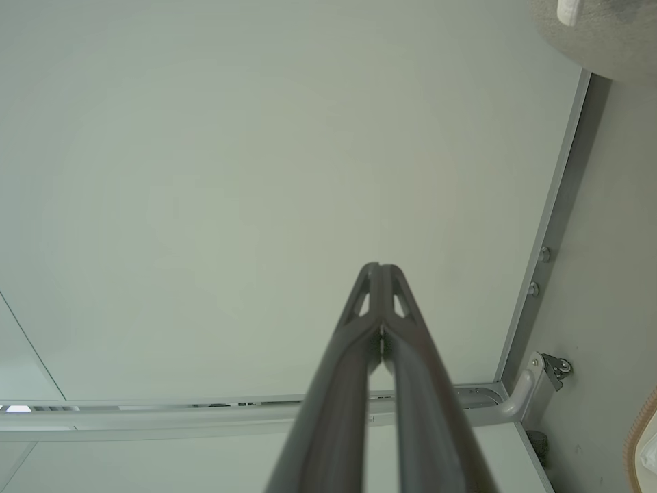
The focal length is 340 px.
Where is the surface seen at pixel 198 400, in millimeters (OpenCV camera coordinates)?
(-337, 404, 918)

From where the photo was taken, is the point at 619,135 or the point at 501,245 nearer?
the point at 619,135

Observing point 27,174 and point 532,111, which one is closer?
point 532,111

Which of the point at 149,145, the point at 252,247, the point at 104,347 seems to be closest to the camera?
the point at 149,145

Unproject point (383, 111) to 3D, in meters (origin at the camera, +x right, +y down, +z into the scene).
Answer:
(0.096, -0.233, 0.573)

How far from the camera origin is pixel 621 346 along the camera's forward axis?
1.727 ft

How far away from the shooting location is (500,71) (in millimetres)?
529

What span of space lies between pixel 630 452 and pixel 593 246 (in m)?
0.382

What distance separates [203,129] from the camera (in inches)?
23.58

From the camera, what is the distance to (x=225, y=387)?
89.4cm

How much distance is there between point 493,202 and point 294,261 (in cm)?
42.4

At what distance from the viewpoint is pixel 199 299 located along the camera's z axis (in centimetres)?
75.8

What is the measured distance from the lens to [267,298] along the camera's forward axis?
75.8 centimetres

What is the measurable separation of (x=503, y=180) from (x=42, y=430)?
1.186 m

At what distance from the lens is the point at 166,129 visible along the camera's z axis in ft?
1.969

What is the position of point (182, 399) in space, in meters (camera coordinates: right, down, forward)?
(-0.376, 0.398, 0.916)

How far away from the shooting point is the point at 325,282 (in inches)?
29.01

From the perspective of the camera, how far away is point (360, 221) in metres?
0.671

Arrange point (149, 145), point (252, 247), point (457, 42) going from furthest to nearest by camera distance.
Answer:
point (252, 247), point (149, 145), point (457, 42)

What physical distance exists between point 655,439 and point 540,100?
52.9 cm

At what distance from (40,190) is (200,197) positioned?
0.283 m

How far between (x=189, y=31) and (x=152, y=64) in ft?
0.264

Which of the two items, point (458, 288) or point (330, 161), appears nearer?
point (330, 161)
